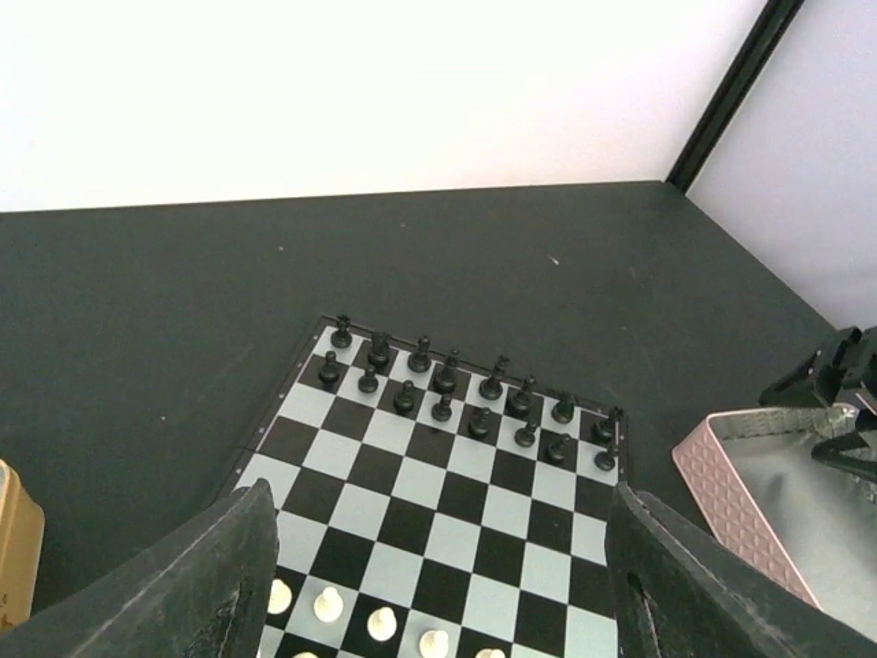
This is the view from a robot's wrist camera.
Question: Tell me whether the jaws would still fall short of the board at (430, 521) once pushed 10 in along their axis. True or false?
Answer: false

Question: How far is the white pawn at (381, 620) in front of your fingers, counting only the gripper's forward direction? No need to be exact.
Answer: 5 in

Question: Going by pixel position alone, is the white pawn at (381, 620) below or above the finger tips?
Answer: below

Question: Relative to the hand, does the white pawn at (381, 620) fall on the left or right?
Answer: left

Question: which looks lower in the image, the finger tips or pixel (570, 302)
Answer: the finger tips

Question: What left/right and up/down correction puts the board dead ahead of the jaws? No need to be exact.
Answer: 0 in to the left; 8 in down

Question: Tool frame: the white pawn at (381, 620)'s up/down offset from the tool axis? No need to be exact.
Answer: 8 in down

